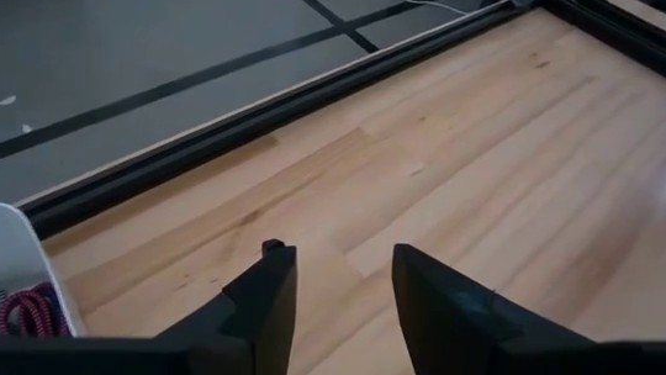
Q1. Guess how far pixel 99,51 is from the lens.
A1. Looks like 66.0 in.

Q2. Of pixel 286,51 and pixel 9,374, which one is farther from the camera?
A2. Pixel 286,51 is the more distant one.

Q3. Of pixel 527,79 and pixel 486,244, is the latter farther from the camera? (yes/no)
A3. no

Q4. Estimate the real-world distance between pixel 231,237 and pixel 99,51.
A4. They're about 70.2 in apart.

